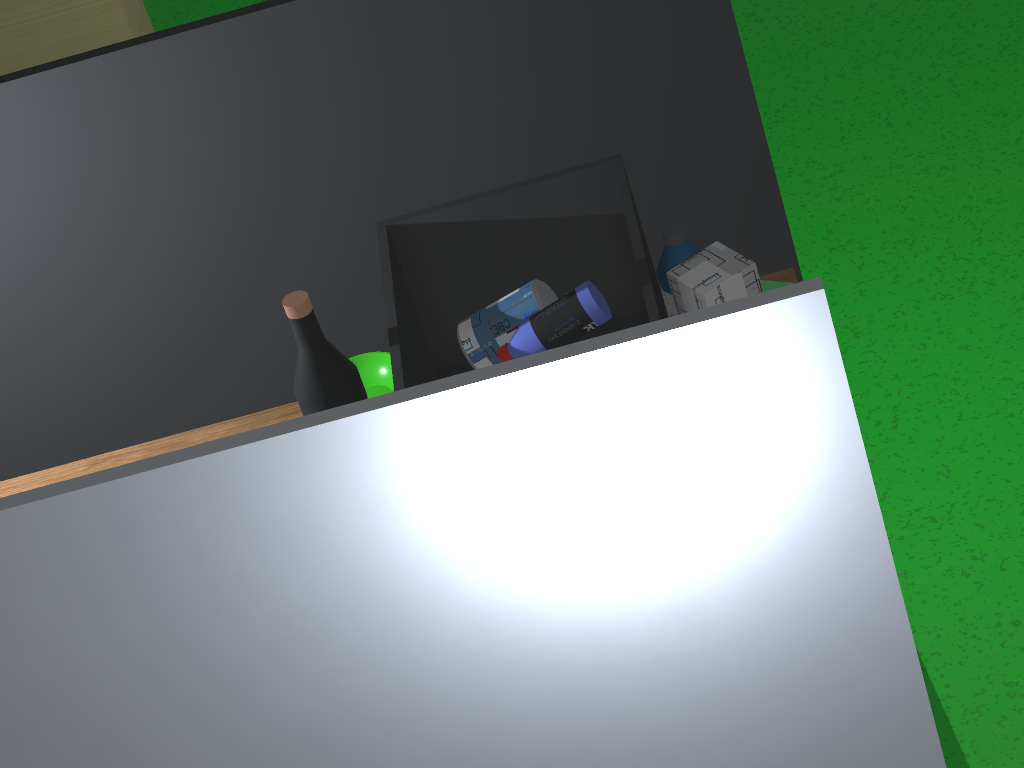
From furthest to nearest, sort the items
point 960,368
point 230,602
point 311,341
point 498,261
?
point 960,368 > point 498,261 > point 311,341 > point 230,602

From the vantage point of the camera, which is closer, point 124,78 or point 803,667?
point 803,667

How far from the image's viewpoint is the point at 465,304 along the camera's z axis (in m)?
3.748

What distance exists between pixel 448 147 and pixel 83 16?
2.968 feet

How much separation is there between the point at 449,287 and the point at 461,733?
838 mm

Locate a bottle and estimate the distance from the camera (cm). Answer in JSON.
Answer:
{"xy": [558, 323], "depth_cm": 343.8}

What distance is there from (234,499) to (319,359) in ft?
2.096

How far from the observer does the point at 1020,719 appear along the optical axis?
3.954m

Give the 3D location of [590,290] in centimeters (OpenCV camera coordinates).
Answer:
(8.7, -10.3, 343.7)

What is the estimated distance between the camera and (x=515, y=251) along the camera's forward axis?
371.2 cm

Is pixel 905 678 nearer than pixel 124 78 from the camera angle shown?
Yes

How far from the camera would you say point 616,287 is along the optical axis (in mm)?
3754

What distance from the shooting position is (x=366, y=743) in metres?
3.027

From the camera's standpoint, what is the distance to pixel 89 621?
291.4 cm

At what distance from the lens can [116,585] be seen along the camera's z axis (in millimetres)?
2892

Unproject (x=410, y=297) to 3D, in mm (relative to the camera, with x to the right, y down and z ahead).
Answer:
(-121, -103, 3724)

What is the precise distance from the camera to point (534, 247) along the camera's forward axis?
371.2cm

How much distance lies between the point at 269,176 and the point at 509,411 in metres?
1.123
